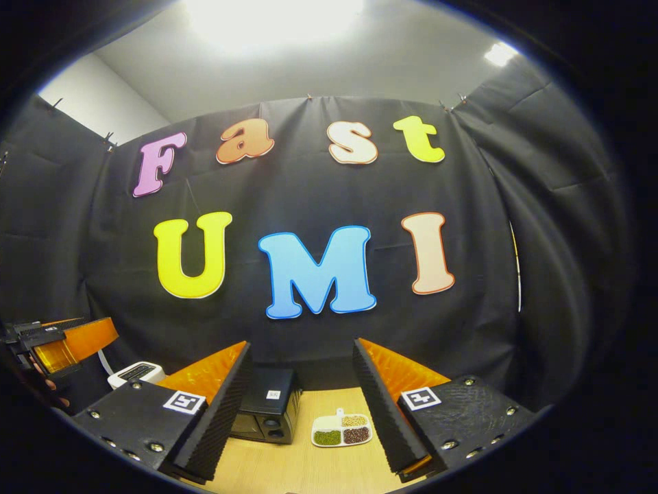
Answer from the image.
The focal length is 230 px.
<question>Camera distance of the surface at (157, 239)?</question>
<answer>608 mm.</answer>
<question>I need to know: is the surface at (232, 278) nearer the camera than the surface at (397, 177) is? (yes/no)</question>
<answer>Yes.</answer>
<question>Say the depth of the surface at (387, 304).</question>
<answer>674 mm.</answer>
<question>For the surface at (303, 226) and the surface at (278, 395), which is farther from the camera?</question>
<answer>The surface at (303, 226).</answer>
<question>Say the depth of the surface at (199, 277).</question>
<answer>608 mm.</answer>
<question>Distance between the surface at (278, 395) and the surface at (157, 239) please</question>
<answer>697 mm.</answer>
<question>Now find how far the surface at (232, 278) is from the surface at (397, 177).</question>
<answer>687 mm.</answer>
